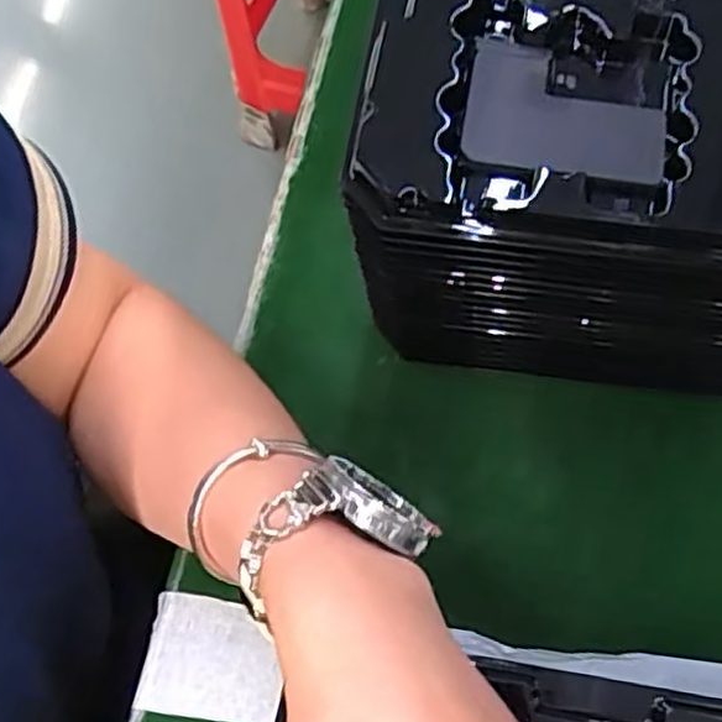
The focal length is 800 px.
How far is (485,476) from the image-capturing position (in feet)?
1.196

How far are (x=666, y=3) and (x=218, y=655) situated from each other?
0.327m

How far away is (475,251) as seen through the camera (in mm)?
310

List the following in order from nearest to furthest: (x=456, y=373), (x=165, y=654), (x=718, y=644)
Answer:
(x=718, y=644) < (x=165, y=654) < (x=456, y=373)

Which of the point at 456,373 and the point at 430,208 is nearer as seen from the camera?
the point at 430,208

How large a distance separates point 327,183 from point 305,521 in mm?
217

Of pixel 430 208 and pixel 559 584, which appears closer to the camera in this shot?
pixel 430 208

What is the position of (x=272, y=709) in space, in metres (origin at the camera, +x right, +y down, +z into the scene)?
(-0.037, 0.148, 0.338)

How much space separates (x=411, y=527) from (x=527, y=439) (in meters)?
0.130

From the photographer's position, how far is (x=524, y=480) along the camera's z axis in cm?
36.3

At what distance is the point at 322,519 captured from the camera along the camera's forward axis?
25.2 cm

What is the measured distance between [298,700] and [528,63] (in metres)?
0.248

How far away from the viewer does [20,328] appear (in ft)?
1.008

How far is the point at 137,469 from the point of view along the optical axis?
0.327 m

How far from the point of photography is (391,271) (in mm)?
347

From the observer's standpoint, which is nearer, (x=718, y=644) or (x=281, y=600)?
(x=281, y=600)

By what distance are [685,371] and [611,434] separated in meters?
0.045

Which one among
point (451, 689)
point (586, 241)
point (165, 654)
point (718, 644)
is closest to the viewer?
point (451, 689)

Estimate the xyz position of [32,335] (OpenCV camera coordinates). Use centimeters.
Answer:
(-11.6, -0.7, 31.6)

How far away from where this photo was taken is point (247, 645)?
351mm

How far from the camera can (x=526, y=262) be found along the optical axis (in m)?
0.307

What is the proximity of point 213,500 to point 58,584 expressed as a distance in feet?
0.217

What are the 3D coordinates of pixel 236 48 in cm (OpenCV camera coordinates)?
(-16.7, -44.1, 125.0)
